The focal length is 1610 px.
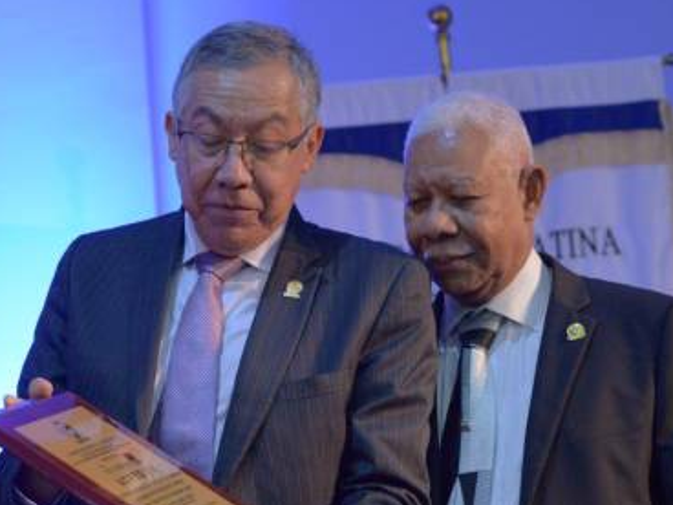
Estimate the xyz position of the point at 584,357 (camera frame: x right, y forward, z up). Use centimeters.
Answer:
(43, 285, -18)

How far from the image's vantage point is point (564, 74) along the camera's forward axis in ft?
14.3

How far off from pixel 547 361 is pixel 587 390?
9 centimetres

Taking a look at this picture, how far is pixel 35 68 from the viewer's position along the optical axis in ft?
15.7

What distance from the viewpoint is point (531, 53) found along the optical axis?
212 inches

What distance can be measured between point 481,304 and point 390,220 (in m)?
1.36

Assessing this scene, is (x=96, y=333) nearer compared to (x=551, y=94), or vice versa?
(x=96, y=333)

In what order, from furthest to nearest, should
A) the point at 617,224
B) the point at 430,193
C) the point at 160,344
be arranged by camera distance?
the point at 617,224 > the point at 430,193 > the point at 160,344

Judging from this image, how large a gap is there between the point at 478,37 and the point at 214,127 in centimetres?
298

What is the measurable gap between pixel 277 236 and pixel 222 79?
28 centimetres

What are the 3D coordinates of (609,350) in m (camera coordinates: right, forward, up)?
(0.48, 2.86, -0.17)

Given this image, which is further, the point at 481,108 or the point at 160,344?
the point at 481,108

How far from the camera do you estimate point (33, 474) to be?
2.44 meters

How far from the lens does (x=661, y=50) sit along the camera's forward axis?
17.7 ft

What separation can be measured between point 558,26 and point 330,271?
9.99 feet

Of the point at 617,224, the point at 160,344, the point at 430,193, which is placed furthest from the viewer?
the point at 617,224

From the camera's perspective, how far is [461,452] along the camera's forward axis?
2.80m

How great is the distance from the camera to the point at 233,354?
2.49 meters

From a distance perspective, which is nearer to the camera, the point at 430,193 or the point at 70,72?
the point at 430,193

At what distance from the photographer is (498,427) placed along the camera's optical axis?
2819 millimetres

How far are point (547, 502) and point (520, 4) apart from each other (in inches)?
117

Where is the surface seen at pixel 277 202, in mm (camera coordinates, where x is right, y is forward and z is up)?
(-95, 2586, 81)

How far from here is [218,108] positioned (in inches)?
100
